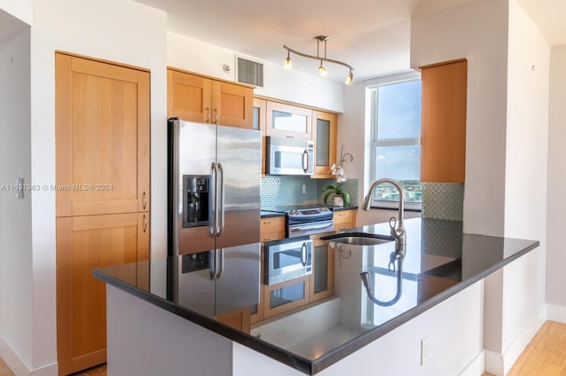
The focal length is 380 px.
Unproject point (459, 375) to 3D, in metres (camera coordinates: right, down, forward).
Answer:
(1.06, 1.13, 2.31)

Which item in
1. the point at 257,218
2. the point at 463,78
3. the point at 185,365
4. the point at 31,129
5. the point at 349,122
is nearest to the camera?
the point at 185,365

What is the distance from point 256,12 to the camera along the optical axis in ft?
9.59

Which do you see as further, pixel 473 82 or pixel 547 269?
pixel 547 269

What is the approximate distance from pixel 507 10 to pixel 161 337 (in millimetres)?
2804

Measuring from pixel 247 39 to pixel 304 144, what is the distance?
1.54 m

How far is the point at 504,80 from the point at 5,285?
378 cm

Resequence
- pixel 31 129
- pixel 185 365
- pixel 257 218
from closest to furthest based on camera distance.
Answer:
pixel 185 365, pixel 31 129, pixel 257 218

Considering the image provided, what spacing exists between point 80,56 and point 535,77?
3.40 metres

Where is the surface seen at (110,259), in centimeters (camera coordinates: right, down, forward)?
(-119, 49, 264)

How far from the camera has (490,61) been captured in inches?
102

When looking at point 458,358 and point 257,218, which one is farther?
point 257,218

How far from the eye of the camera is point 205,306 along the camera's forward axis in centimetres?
110

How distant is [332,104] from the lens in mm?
5066

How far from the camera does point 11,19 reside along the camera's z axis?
2197 millimetres

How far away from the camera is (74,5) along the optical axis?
8.02 feet

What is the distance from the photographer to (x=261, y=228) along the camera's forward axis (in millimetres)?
3824

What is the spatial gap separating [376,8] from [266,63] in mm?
1611

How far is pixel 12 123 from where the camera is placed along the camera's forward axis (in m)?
2.58

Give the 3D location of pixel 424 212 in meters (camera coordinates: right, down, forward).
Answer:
(1.17, 0.20, 3.17)

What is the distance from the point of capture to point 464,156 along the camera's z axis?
2.75m

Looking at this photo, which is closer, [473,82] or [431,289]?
[431,289]

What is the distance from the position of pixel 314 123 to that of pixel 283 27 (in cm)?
182
